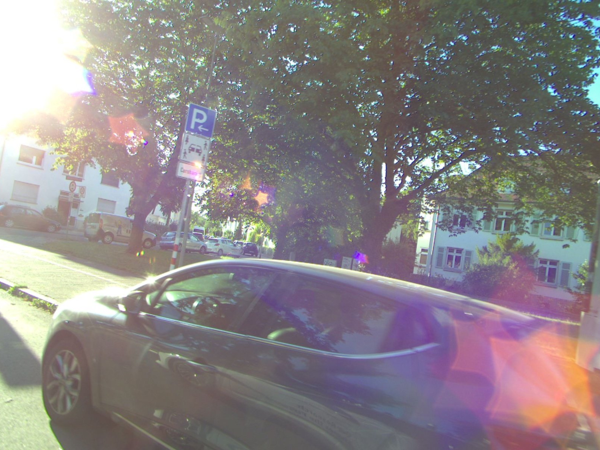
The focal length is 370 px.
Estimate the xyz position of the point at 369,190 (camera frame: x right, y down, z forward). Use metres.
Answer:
(2.07, -1.00, 11.13)

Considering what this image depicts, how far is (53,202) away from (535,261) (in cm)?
3802

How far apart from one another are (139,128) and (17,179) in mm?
22915

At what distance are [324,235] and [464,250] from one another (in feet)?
39.5

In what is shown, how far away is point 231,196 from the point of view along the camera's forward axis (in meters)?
21.3

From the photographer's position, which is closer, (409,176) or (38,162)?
(409,176)

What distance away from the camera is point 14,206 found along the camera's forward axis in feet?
93.4

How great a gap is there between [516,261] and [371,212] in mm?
22739

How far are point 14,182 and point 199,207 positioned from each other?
50.2ft

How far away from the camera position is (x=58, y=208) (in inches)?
1229

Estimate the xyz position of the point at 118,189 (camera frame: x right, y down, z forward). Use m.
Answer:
(-17.48, -3.24, 35.41)

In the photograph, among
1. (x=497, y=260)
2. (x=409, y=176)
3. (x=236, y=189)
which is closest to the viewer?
(x=409, y=176)

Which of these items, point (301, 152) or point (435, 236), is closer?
point (301, 152)

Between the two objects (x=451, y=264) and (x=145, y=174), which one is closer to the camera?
(x=145, y=174)

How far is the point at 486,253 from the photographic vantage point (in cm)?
2883

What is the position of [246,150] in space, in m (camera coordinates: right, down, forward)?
(-1.53, -2.04, 10.64)

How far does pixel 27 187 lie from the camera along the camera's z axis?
2918cm

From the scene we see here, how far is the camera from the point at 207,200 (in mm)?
25480

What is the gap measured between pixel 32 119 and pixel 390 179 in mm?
12502

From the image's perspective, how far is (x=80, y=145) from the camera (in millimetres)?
16065

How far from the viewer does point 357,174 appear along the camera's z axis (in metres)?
10.7

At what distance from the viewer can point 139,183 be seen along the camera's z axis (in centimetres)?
1588

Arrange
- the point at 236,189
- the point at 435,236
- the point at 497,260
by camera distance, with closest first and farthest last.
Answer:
the point at 236,189 < the point at 497,260 < the point at 435,236
